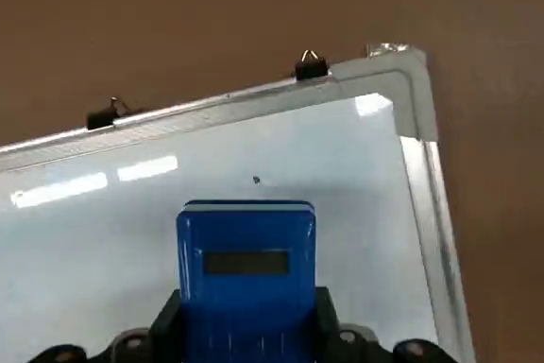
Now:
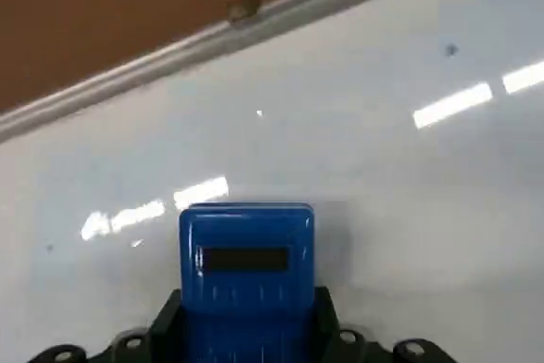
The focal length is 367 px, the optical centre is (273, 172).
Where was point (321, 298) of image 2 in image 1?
on the gripper
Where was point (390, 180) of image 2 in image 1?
hidden
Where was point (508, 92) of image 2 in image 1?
hidden
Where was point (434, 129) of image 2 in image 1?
hidden
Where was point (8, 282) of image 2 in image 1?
out of view
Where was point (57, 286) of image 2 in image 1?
out of view
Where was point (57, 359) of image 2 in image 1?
on the gripper
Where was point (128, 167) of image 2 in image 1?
[12, 224]
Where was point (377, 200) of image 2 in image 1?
hidden
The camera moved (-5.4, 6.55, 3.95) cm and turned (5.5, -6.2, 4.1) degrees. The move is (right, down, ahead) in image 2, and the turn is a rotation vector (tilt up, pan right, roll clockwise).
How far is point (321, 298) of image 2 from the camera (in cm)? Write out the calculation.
In image 1: it moves with the camera, so can't triangulate
Depth by eye ≈ 13.7 cm
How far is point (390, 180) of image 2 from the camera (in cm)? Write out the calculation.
In image 1: hidden, so can't triangulate
Depth by eye ≈ 15.7 cm
